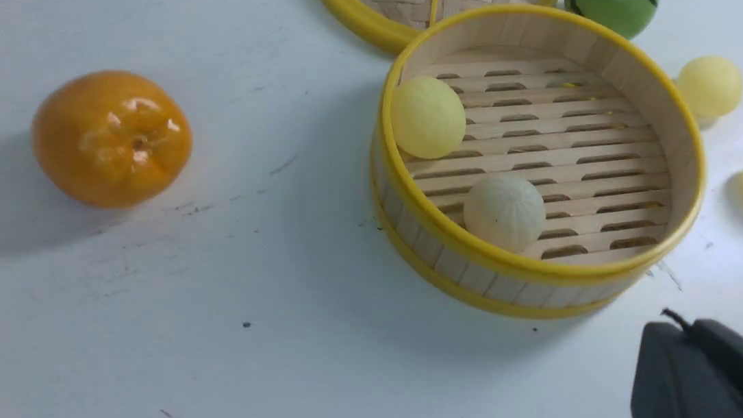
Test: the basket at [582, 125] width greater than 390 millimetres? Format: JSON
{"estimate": false}
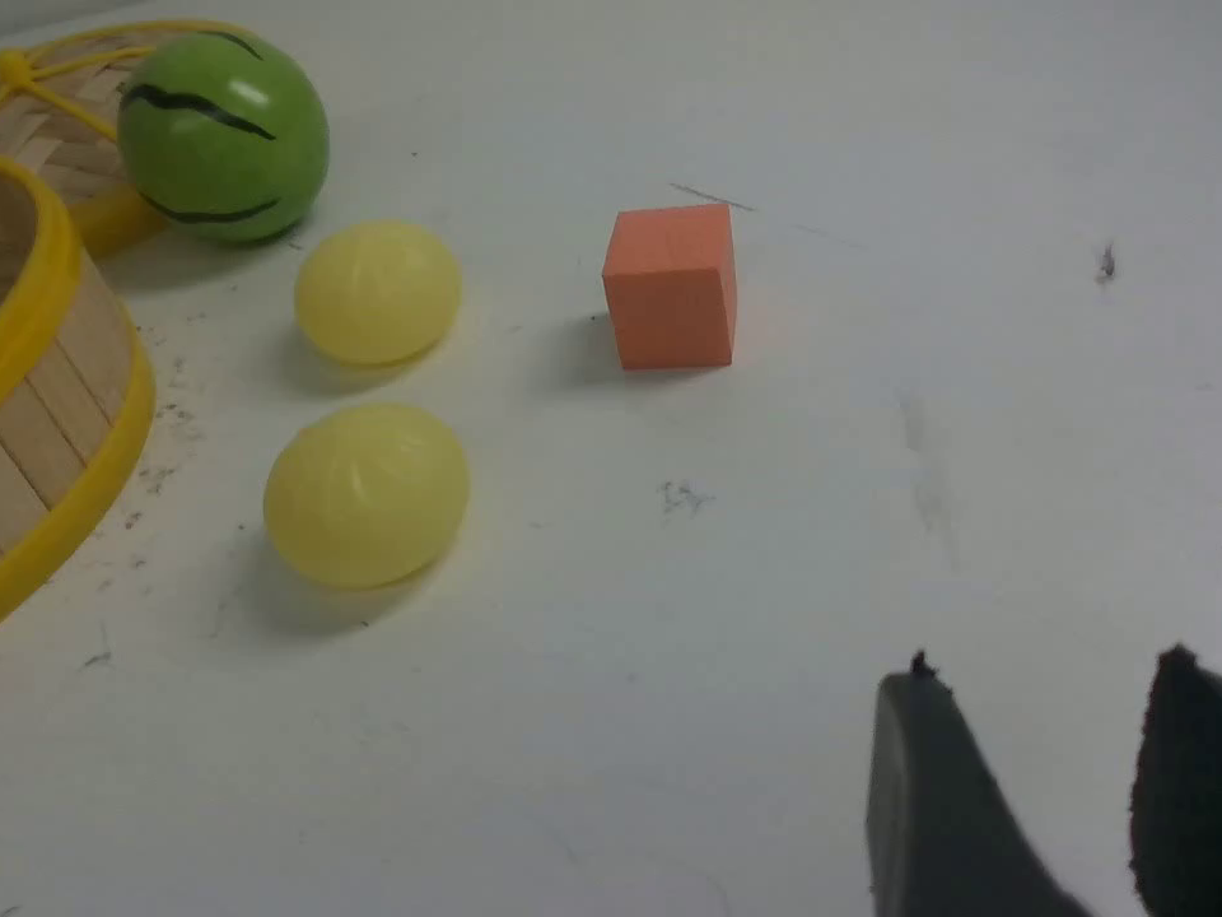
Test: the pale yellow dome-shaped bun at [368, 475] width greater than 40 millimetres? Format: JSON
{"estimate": true}
